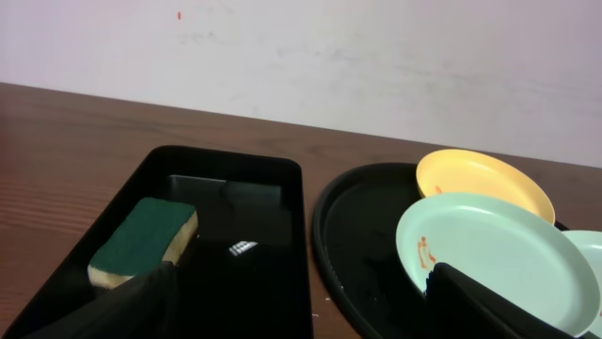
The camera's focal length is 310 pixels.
Roughly how much farther back than the spot at (40, 153) is the spot at (141, 74)?

about 164 mm

Roughly how much farther back than the spot at (230, 161) is the spot at (65, 75)?

about 165 mm

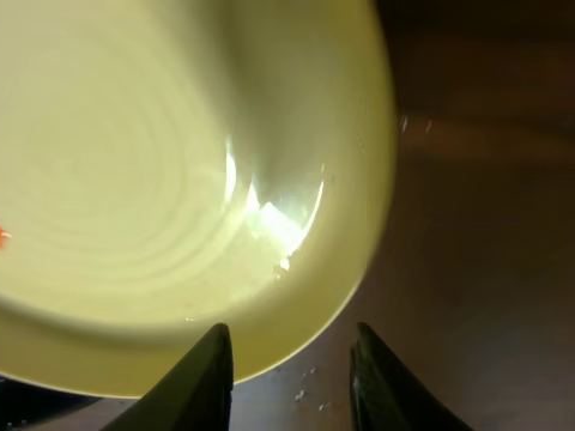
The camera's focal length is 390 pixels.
Roughly how much farther back than the spot at (185, 66) is the spot at (431, 238)?

about 61 mm

Roughly how much farther back than the spot at (82, 53) is the spot at (31, 241)?

about 26 mm

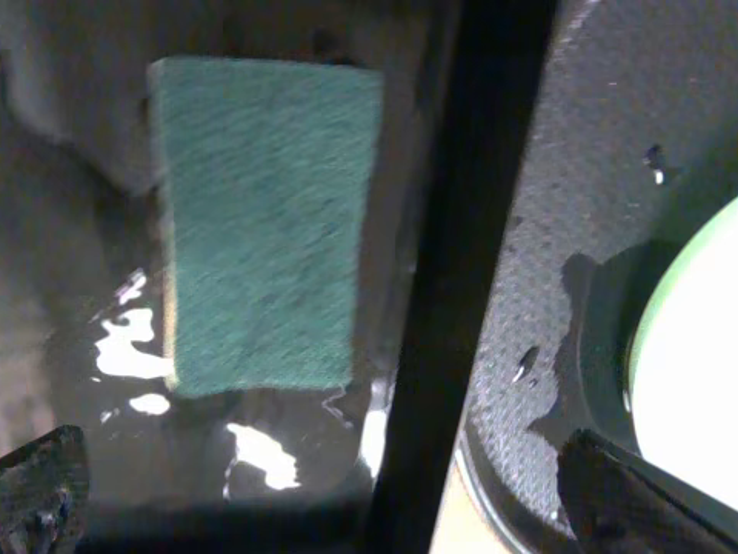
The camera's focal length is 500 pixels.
Roughly how much farther back than the spot at (20, 339) is the spot at (139, 530)?

about 34 mm

